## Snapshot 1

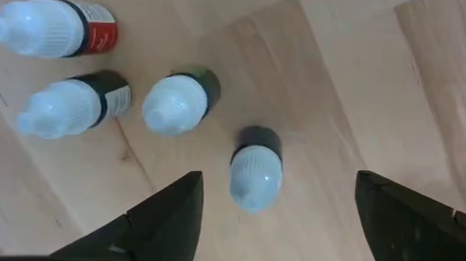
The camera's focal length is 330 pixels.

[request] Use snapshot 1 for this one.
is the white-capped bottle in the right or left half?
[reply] Left.
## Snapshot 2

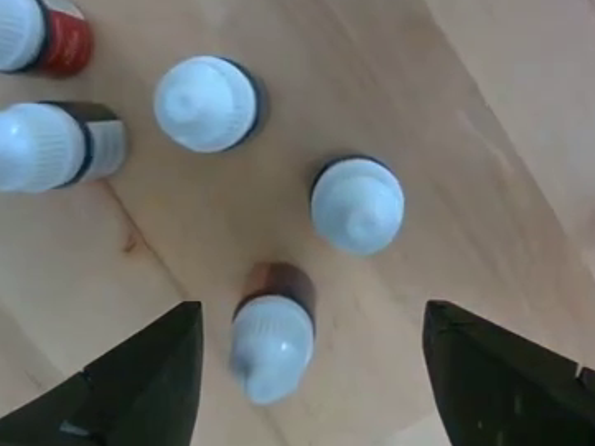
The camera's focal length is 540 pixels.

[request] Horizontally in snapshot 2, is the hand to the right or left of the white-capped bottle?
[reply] Right.
